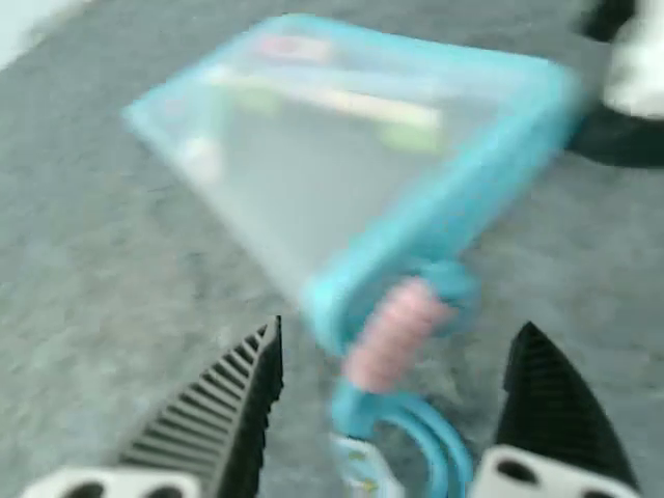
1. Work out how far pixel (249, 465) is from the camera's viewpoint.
9.1 centimeters or so.
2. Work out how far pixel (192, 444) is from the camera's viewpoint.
8.3 centimeters or so.
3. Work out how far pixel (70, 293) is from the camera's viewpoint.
27.8 centimeters or so.
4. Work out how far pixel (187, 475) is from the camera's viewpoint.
7.5 centimeters or so.
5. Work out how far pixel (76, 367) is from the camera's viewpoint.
25.2 centimeters or so.
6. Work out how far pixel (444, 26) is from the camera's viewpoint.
28.5 centimeters or so.
